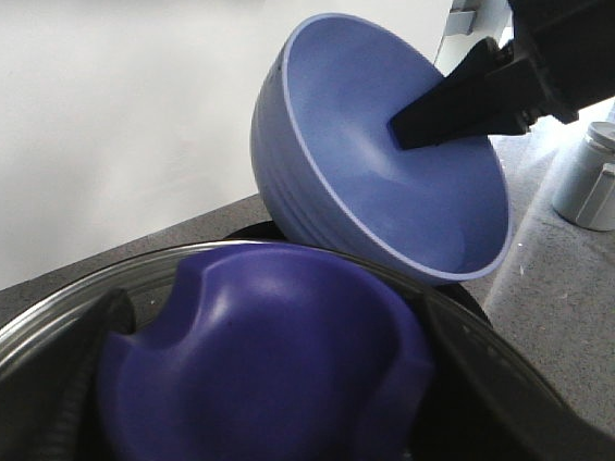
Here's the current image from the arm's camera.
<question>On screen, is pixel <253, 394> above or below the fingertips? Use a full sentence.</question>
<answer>In the image, pixel <253, 394> is below the fingertips.</answer>
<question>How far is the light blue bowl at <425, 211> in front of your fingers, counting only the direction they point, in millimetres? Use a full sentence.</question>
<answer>Counting only the direction the gripper points, the light blue bowl at <425, 211> is ahead of the jaw tips by 173 mm.</answer>
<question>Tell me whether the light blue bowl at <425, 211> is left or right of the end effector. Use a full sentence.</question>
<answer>Aligning the TCP with the light blue bowl at <425, 211> requires a shift to the right.</answer>
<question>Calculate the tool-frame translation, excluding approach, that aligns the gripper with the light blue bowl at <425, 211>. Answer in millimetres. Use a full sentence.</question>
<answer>The sideways and vertical offset from the gripper's axis to the light blue bowl at <425, 211> is 90 mm right and 49 mm down.</answer>
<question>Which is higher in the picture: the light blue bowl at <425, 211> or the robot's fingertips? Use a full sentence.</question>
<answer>In the picture, the light blue bowl at <425, 211> appears higher than the robot's fingertips.</answer>
